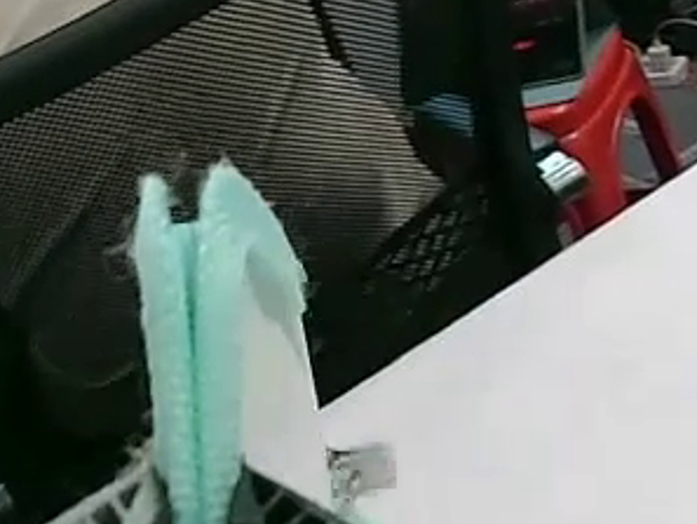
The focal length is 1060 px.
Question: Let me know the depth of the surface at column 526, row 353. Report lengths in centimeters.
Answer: ~45.2 centimeters

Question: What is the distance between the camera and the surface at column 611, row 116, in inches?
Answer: ~62.3 inches

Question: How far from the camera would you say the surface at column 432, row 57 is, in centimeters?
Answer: ~64.7 centimeters

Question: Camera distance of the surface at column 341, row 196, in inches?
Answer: ~26.3 inches

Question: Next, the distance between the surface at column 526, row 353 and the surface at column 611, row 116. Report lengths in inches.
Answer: ~47.2 inches

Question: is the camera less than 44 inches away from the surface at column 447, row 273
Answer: Yes

